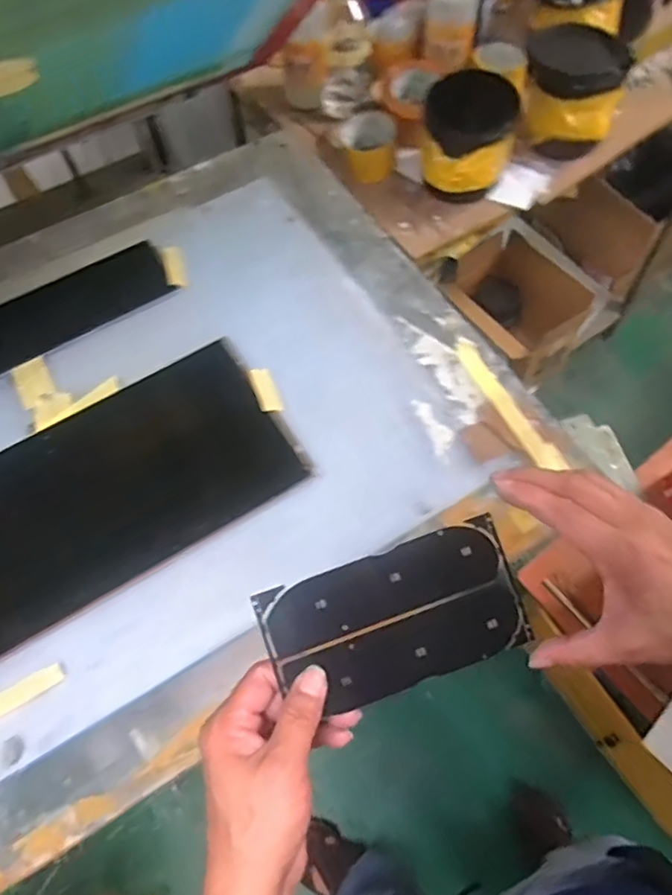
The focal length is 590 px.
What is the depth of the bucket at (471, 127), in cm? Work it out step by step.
Endpoints: (469, 67), (469, 202)
Real span ≈ 17.7 cm
Apparent span = 202 - 67 = 135 px
Depth = focal length * real span / apparent span = 590 * 17.7 / 135 = 77.4 cm
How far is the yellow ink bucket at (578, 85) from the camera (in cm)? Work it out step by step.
Endpoints: (569, 23), (569, 162)
Real span ≈ 19.3 cm
Apparent span = 162 - 23 = 139 px
Depth = focal length * real span / apparent span = 590 * 19.3 / 139 = 81.9 cm
